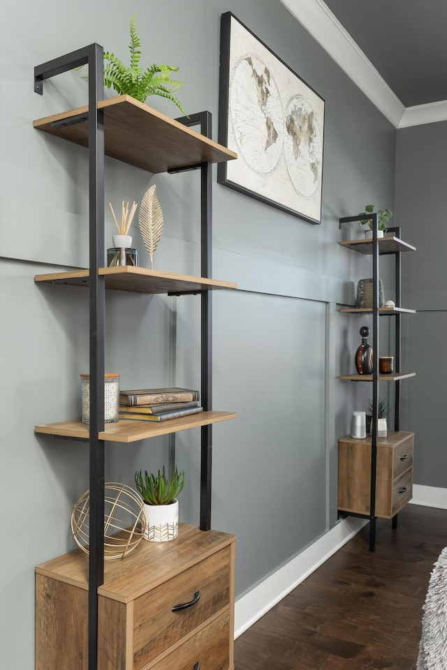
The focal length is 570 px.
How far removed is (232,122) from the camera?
2.19 meters

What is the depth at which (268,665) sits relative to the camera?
2.03m

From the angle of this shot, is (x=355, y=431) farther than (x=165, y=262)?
Yes

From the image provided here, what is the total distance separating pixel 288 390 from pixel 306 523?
0.72m

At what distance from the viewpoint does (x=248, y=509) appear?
2355 millimetres

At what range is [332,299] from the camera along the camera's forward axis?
10.5 ft

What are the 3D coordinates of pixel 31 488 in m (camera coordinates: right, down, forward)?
(-0.46, 0.37, 1.37)

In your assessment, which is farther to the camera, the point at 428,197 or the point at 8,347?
the point at 428,197

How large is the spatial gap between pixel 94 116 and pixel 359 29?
8.02 feet

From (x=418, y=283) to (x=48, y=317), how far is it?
11.3ft

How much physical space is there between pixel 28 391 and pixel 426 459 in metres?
3.52

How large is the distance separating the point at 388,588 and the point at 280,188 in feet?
6.35

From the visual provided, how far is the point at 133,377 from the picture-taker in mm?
1717

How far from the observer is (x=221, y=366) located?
219 centimetres

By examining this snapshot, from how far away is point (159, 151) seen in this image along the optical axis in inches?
62.6

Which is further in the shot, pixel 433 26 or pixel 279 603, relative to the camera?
pixel 433 26

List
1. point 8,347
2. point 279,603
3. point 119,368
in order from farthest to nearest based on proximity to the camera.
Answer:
point 279,603 > point 119,368 > point 8,347

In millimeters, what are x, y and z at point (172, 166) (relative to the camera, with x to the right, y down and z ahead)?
(-159, -523, 1757)

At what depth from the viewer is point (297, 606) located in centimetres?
248

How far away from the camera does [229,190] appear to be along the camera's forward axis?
222 cm

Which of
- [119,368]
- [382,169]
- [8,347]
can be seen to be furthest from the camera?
[382,169]

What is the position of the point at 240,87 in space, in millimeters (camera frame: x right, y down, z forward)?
(67, -975, 2230)

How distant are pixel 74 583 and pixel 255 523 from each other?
1244 mm
